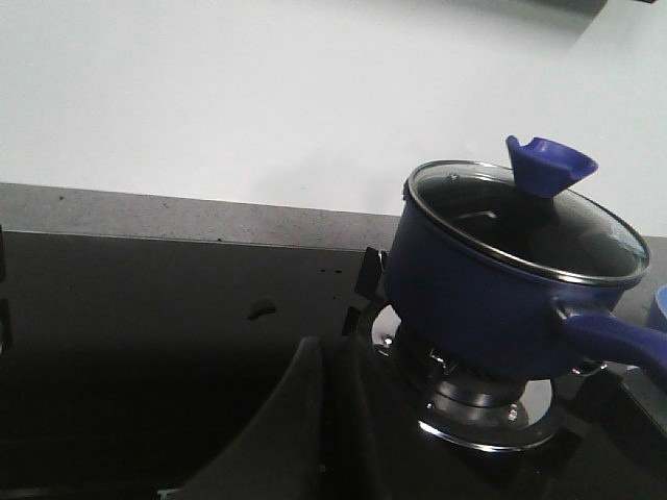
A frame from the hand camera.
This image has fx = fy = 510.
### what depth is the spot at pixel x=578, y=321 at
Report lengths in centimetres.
Roughly 28.2 cm.

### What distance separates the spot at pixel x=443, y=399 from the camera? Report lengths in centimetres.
Roughly 37.7 cm.

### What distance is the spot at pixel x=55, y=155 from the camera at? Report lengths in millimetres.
Roughly 524 mm.

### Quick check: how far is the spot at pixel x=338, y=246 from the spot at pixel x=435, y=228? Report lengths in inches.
Roughly 9.8 in.

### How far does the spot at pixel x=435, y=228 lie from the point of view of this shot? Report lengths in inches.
Roughly 12.7 in.

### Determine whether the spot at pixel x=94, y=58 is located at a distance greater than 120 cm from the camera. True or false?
False.

